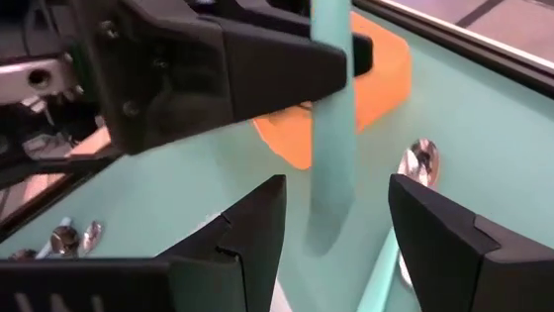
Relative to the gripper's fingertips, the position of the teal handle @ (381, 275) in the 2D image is lower.
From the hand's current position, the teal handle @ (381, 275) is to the right.
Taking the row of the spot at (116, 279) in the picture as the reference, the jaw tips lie above it.
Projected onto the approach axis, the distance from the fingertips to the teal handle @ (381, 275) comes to 11.7 cm.
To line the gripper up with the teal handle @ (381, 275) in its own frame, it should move 4.5 cm to the right and 14.7 cm down.
